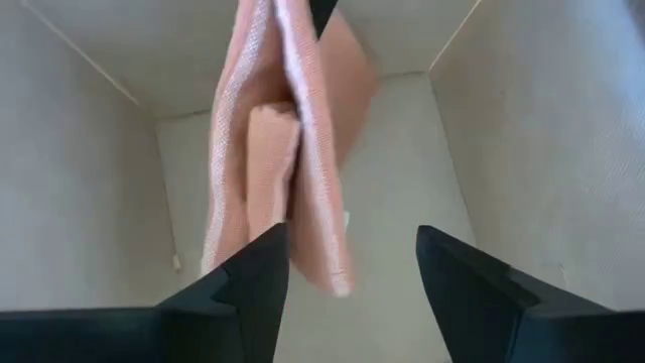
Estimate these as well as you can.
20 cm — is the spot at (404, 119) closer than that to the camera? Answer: no
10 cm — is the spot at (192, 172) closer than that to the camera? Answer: no
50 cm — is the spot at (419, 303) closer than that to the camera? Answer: yes
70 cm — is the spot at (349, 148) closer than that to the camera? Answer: yes
